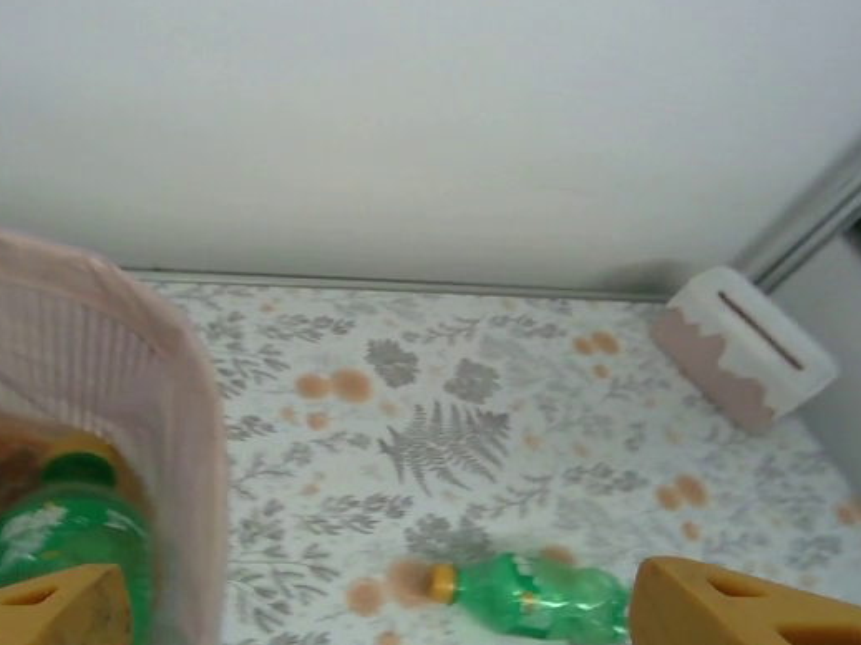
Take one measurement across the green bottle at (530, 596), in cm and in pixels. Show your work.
True span ≈ 6.1 cm
Opposite edges: (522, 637), (538, 557)
Span in pixels = √((538 − 522)² + (637 − 557)²) = 82 px
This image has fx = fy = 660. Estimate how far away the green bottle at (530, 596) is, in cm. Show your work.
Distance = focal length × true span ÷ span in pixels = 660 × 6.1 ÷ 82 = 49.1 cm
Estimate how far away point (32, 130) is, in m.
0.54
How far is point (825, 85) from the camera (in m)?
0.74
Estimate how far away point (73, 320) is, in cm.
25.5
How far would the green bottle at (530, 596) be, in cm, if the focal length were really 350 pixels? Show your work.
Distance = focal length × true span ÷ span in pixels = 350 × 6.1 ÷ 82 = 26.0 cm
